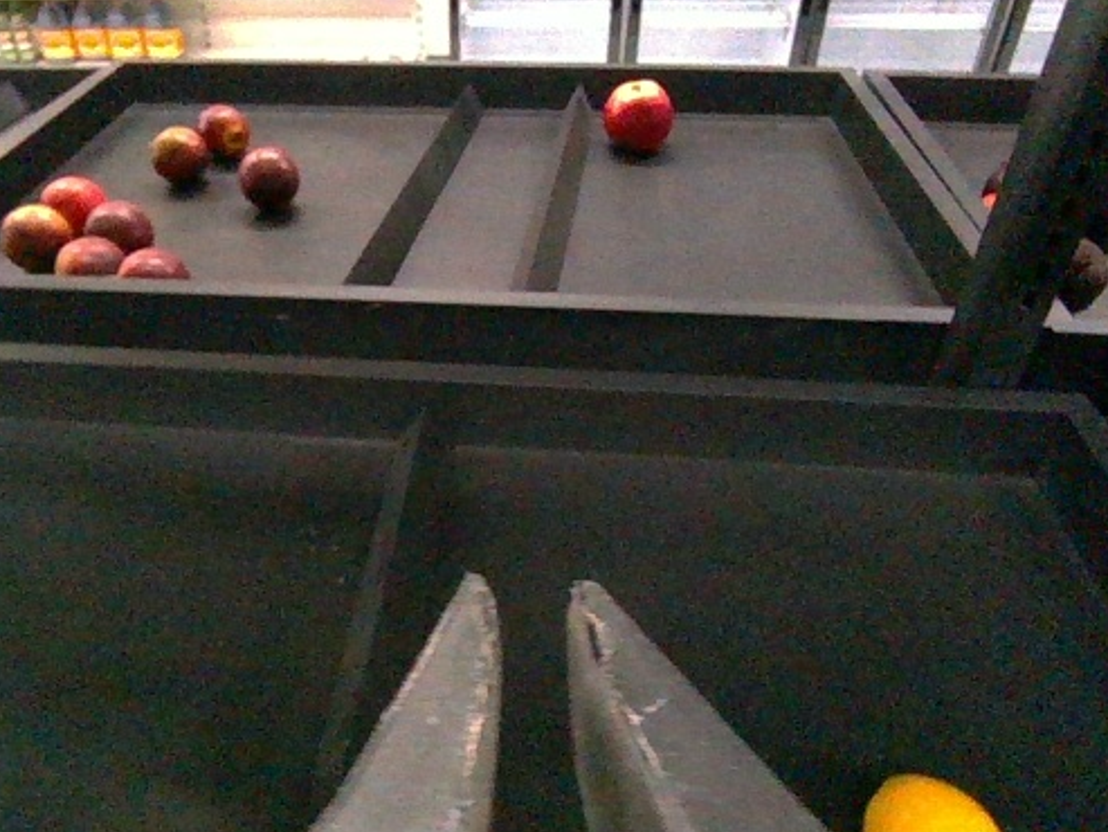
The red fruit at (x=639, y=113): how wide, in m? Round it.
The red fruit at (x=639, y=113): about 0.1 m.
